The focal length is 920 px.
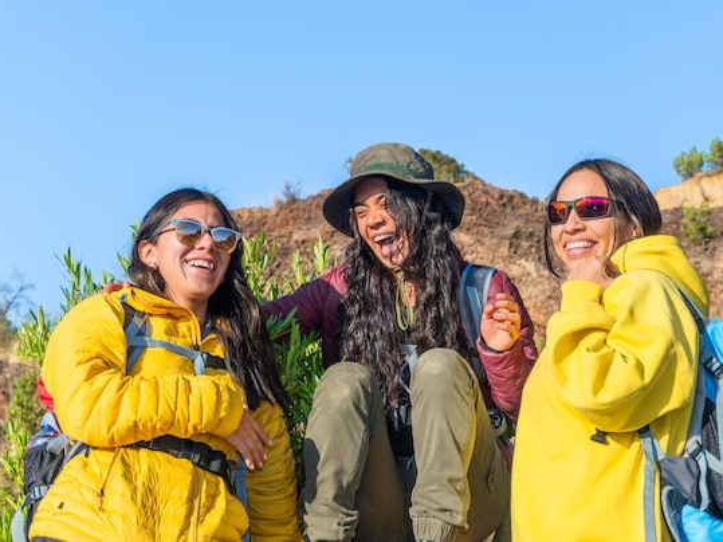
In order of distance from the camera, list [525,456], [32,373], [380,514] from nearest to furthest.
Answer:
1. [525,456]
2. [380,514]
3. [32,373]

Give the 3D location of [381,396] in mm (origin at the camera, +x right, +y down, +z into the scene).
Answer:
(83, 514, 3761)

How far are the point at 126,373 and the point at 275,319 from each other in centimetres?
111

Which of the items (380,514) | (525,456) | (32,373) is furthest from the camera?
(32,373)

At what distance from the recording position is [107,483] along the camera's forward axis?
2.86 metres

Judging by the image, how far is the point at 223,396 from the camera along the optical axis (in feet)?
9.93

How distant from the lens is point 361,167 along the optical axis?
4227mm

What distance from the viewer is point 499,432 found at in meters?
3.85

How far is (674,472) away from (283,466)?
146cm

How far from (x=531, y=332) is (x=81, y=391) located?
192 cm

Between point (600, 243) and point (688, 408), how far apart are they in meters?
0.76

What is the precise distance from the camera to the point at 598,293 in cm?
276

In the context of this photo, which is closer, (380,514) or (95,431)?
(95,431)

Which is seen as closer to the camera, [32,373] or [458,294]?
[458,294]

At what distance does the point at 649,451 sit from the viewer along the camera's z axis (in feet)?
8.41

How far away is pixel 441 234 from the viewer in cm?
416

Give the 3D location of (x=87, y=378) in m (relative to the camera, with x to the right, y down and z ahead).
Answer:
(-0.88, 0.35, 2.97)

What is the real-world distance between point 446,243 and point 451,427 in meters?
1.14

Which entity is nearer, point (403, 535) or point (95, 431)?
point (95, 431)

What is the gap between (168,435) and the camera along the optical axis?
3009mm

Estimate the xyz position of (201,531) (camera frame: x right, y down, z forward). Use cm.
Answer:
(-50, 82, 290)

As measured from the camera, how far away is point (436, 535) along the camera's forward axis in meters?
3.10

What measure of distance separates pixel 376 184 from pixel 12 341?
41.2 ft
